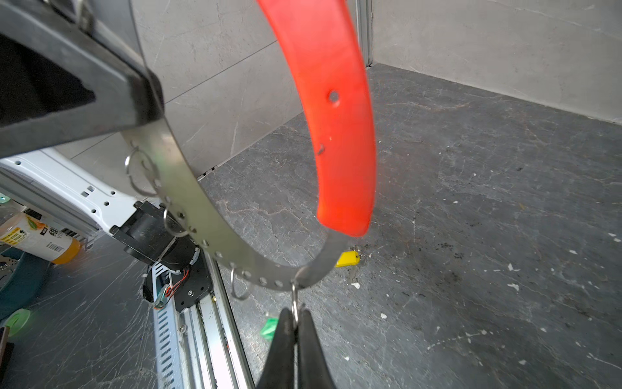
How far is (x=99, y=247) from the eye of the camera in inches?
22.61

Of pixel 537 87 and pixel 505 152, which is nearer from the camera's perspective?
pixel 505 152

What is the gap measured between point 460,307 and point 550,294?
10.2 centimetres

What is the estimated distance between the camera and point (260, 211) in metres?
0.49

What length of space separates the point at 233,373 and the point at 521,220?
478mm

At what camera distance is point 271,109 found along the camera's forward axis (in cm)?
72.6

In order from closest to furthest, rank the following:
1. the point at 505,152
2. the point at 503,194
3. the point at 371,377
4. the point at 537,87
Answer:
the point at 371,377, the point at 503,194, the point at 505,152, the point at 537,87

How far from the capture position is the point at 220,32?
55.8 cm

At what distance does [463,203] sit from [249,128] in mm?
606

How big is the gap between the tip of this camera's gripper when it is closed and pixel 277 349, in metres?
0.03

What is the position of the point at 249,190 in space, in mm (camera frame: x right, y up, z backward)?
(-119, 10, -543)

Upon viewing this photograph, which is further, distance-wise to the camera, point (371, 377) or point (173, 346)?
point (173, 346)

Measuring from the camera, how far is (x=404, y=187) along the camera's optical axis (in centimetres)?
41.7

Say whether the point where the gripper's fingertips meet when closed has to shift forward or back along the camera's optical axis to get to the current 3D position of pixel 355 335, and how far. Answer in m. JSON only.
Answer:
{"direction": "forward", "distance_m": 0.206}

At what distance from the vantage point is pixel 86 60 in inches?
2.59

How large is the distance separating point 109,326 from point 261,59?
2.285 feet

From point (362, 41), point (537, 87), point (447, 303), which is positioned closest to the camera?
point (447, 303)

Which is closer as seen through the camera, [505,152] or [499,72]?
[505,152]

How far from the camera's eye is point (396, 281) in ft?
1.07

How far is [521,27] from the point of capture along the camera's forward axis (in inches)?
16.93

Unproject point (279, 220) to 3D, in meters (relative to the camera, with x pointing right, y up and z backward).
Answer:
(-0.039, -0.052, -0.458)

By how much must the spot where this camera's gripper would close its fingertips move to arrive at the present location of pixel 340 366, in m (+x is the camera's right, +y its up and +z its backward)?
(0.058, -0.160, -0.190)

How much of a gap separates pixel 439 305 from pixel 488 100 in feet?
1.50

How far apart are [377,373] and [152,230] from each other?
0.38 metres

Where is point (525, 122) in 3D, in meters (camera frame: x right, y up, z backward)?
(0.448, 0.133, -0.427)

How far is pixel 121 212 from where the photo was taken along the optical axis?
1.160 ft

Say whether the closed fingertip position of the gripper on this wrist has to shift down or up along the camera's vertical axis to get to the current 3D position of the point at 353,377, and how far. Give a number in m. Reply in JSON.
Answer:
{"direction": "down", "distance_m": 0.166}
